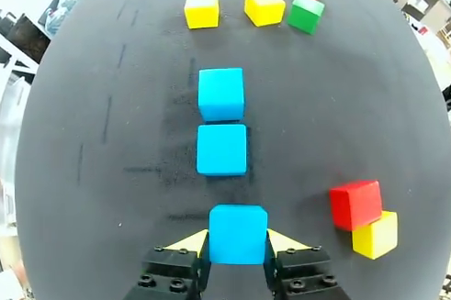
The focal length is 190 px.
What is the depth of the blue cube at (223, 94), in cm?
12.7
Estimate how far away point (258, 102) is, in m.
0.15
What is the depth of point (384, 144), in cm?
14.9
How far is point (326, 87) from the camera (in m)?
0.16
